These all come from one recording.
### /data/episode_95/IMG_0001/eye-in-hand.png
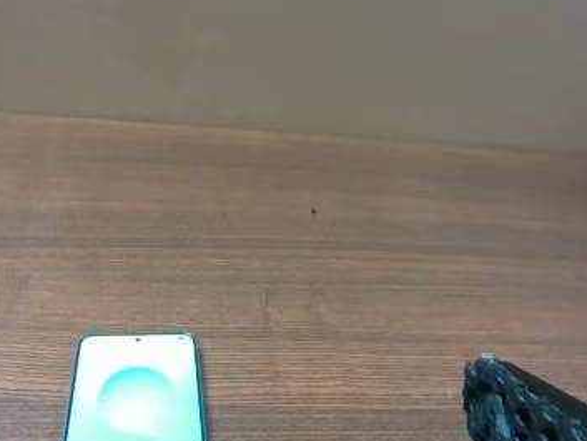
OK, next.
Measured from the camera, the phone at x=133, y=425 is 10.5 inches away.
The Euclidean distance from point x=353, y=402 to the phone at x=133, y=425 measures 4.9 inches.
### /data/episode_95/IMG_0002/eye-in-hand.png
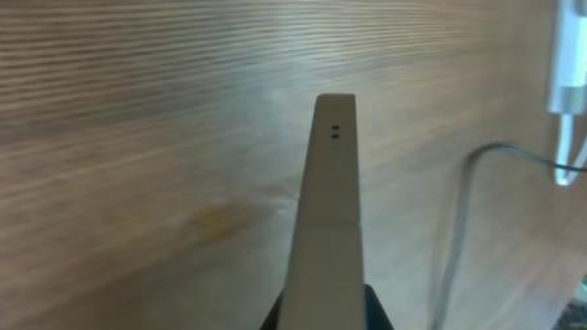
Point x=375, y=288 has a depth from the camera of 10.4 inches.
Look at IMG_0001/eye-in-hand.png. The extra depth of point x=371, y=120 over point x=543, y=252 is 5.9 inches.
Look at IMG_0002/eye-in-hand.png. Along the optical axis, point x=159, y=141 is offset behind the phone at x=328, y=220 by 2.7 inches.
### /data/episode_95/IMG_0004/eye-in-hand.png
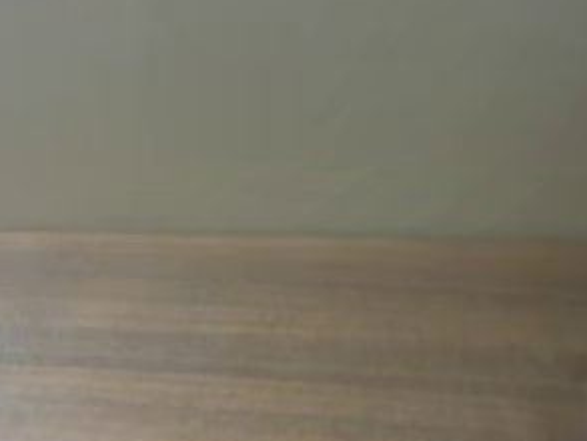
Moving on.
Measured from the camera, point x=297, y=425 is 15.3 inches away.
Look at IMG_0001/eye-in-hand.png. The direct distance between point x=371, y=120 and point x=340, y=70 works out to 3.0 inches.
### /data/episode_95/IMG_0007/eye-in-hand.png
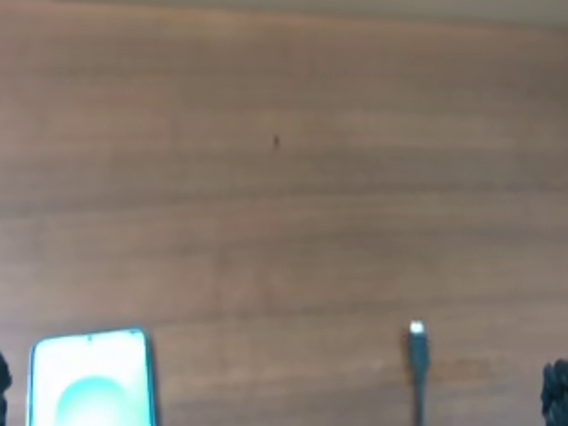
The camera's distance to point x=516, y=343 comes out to 17.2 inches.
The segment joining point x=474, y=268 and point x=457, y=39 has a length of 11.4 inches.
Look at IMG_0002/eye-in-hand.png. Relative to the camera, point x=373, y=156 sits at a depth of 9.3 inches.
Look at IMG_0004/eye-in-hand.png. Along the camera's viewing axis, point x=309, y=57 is 23.0 inches out.
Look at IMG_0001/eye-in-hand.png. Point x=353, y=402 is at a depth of 12.5 inches.
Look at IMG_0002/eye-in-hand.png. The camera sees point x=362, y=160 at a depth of 9.1 inches.
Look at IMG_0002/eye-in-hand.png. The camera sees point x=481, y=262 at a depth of 14.9 inches.
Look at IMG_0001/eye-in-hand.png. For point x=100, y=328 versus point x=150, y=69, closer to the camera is point x=100, y=328.
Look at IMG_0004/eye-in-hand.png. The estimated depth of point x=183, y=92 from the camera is 24.1 inches.
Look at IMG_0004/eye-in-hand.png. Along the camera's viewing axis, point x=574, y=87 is 22.2 inches out.
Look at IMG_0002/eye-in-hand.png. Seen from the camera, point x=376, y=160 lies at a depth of 9.4 inches.
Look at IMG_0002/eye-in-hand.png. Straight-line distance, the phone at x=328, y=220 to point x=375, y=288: 7.8 inches.
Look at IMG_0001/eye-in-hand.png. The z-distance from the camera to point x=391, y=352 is 14.2 inches.
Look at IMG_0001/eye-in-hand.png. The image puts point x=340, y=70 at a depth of 23.9 inches.
